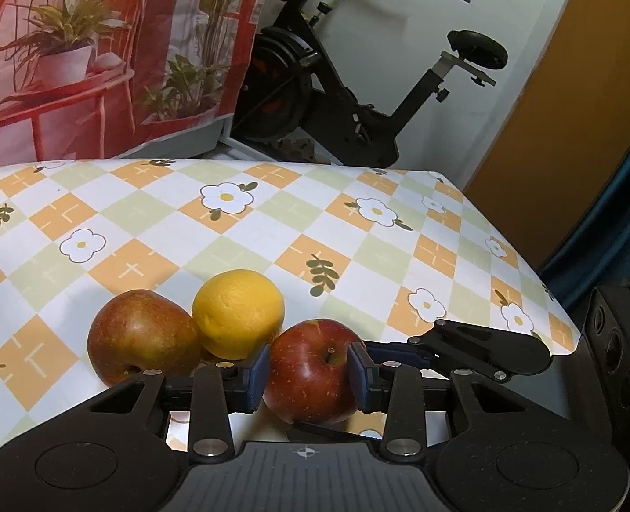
Euclidean the surface at column 120, row 63–the surface at column 293, row 94:
68.3 centimetres.
depth to the surface at column 537, row 139:
63.4 centimetres.
distance from camera to the surface at column 293, row 94:
115.0 centimetres.
which nearer the surface at column 120, row 63 or the surface at column 54, row 402:
The surface at column 54, row 402.
the surface at column 86, row 44 distance from the surface at column 537, row 139:
107.7 centimetres.
